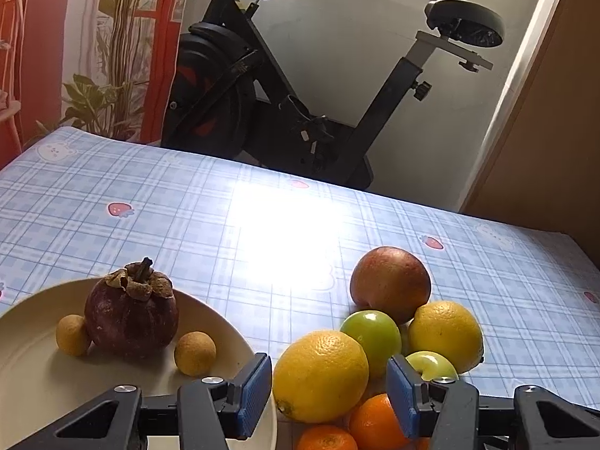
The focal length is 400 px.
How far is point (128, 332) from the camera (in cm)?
20.8
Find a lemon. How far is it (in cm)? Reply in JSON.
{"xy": [319, 379], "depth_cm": 21.8}
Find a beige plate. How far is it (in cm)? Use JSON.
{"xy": [18, 384], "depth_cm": 18.5}
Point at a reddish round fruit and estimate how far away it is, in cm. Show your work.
Pixel: (390, 281)
Opposite edges: (355, 267), (428, 298)
Size in the image = √((428 - 355)² + (298 - 267)²) = 79 px
Physical size ≈ 6.6 cm
Depth = focal length × physical size / size in the image = 400 × 6.6 / 79 = 33.4 cm
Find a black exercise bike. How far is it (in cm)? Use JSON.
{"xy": [216, 113], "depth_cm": 114.6}
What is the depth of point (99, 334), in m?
0.20
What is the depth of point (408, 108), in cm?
125.7
